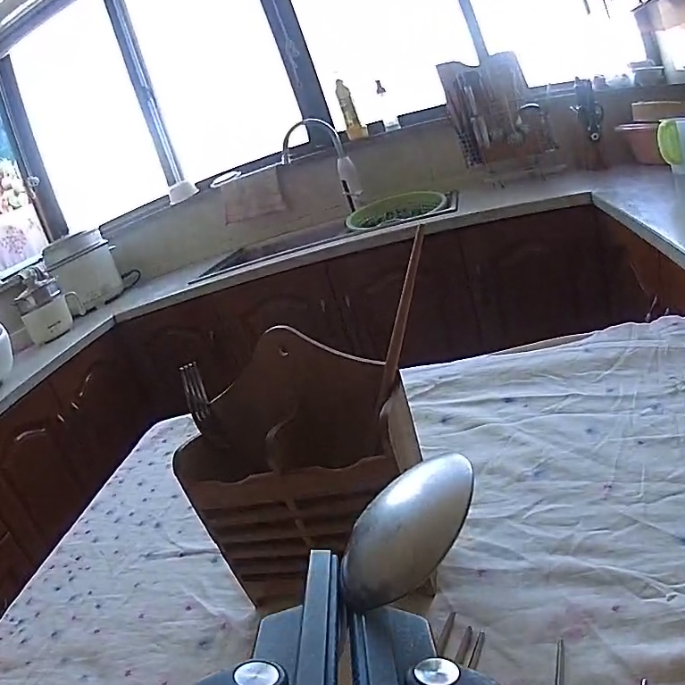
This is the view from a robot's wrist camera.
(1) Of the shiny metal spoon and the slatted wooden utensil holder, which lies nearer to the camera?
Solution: the shiny metal spoon
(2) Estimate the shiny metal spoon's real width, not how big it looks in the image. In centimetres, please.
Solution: about 1.8 centimeters
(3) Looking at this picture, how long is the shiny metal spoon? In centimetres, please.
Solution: about 3.7 centimeters
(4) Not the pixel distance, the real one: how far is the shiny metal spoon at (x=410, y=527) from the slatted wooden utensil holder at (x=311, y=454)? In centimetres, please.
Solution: about 26.1 centimeters
